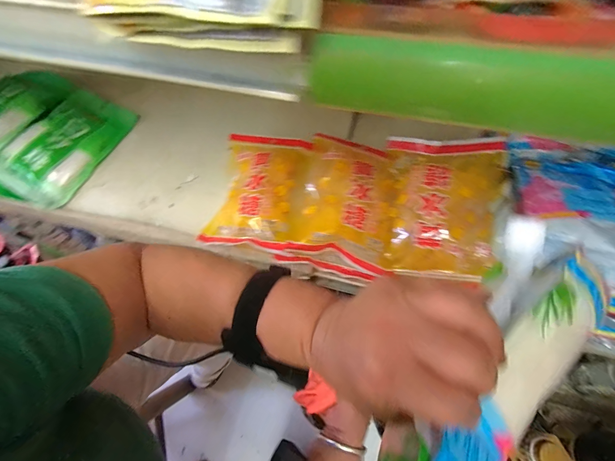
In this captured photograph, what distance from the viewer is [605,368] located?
1.841 feet

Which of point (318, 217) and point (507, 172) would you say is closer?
point (318, 217)

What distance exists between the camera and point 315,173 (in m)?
0.424

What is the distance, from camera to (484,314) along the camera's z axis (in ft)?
0.483

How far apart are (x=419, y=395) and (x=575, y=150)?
0.494 meters

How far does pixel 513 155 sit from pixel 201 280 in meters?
0.484

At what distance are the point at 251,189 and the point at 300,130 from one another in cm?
20.0

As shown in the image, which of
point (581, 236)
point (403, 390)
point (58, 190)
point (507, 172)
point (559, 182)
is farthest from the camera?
point (58, 190)

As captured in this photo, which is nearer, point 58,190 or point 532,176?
point 532,176

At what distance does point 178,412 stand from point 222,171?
701mm

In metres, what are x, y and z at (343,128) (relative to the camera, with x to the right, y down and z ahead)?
(0.073, -0.205, 0.577)

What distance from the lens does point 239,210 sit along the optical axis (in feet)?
1.438

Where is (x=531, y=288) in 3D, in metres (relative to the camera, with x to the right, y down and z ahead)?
(0.147, 0.038, 0.189)

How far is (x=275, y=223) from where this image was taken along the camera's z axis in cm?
42.6

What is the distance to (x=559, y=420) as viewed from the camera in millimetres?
607

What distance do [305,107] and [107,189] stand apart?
1.284ft

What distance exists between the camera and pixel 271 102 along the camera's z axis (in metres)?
0.522

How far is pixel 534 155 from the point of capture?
441 mm

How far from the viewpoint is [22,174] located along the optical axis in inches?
19.40

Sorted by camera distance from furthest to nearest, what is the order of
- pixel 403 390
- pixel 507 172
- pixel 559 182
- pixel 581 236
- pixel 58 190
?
1. pixel 58 190
2. pixel 507 172
3. pixel 559 182
4. pixel 581 236
5. pixel 403 390

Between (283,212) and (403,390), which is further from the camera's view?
(283,212)

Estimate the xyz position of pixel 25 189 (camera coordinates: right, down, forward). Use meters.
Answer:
(-0.490, -0.071, 0.501)

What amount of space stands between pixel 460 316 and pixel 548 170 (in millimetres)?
407
